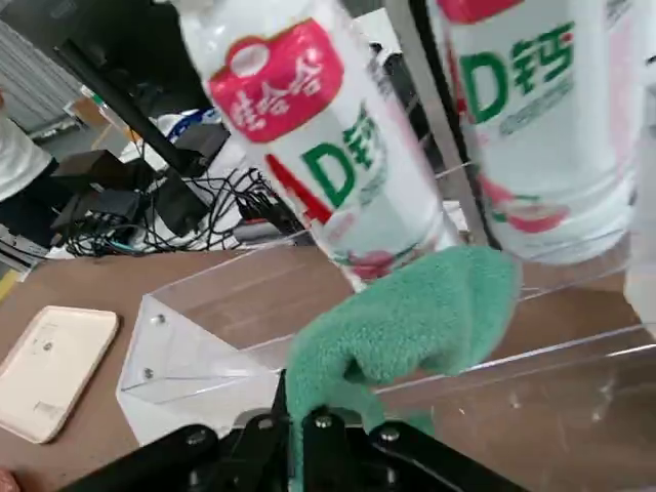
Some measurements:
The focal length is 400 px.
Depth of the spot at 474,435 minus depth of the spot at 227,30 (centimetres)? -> approximately 23.0 centimeters
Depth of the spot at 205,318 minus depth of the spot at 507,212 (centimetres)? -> approximately 14.0 centimeters
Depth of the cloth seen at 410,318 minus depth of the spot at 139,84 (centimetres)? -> approximately -70.5 centimeters
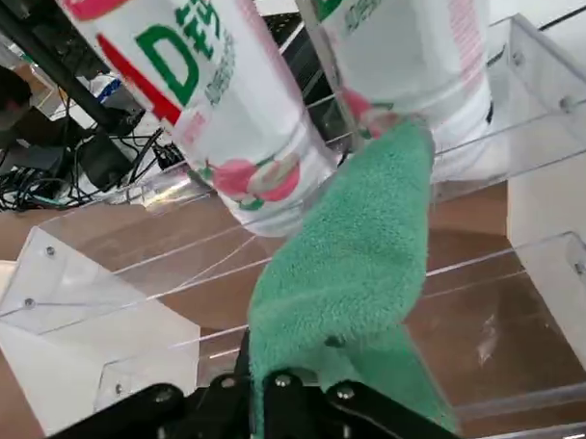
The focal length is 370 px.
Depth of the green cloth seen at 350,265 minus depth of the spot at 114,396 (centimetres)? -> approximately -15.7 centimeters
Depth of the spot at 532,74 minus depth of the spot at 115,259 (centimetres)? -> approximately -12.1 centimeters
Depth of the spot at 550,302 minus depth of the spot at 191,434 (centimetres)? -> approximately 21.5 centimeters
